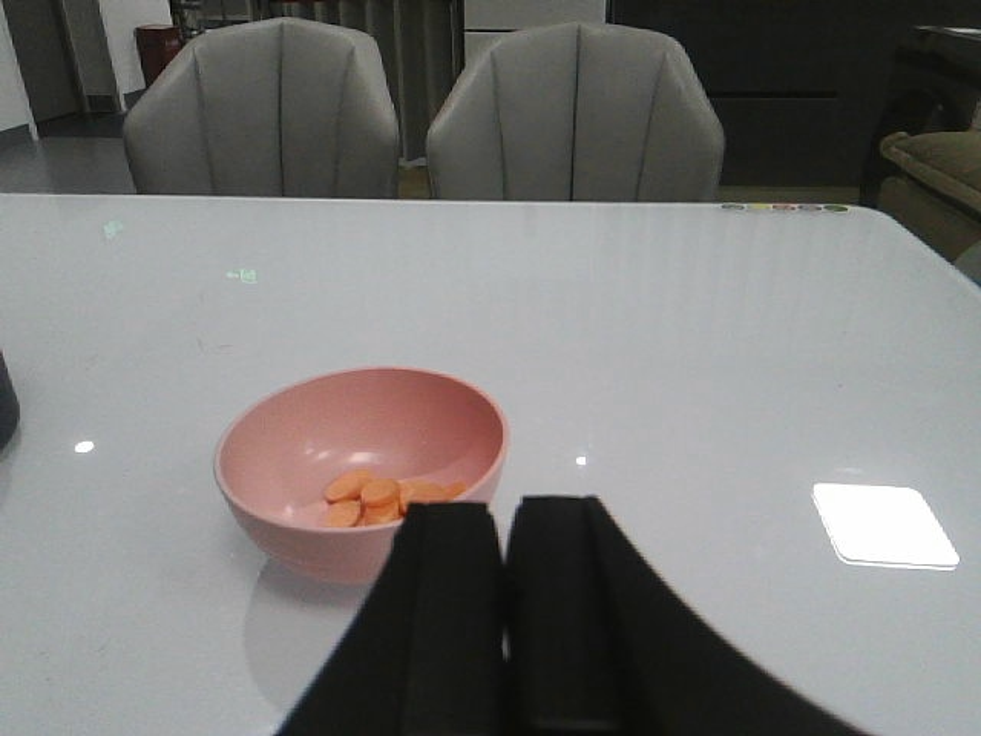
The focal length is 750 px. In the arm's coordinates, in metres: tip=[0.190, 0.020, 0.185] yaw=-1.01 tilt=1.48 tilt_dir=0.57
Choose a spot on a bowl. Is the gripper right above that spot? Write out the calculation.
Bowl: pixel (400, 422)
Where the gripper would land: (505, 557)
Error right in the picture ≈ -0.062 m
Error up in the picture ≈ 0.272 m
Picture right, in the arm's axes = (cos(yaw), sin(yaw)) = (cos(-1.01), sin(-1.01)) = (0.532, -0.847)
Picture up, in the arm's axes = (-sin(yaw), cos(yaw)) = (0.847, 0.532)
Move = error right × picture right + error up × picture up = -0.062 × (0.532, -0.847) + 0.272 × (0.847, 0.532) = (0.197, 0.197) m
Target = tip + move = (0.190, 0.020) + (0.197, 0.197) = (0.387, 0.217) m
Length of the move = √(0.197² + 0.197²) = 0.279 m
Lined up (within 0.02 m)? 0.279 ≥ 0.02, so no
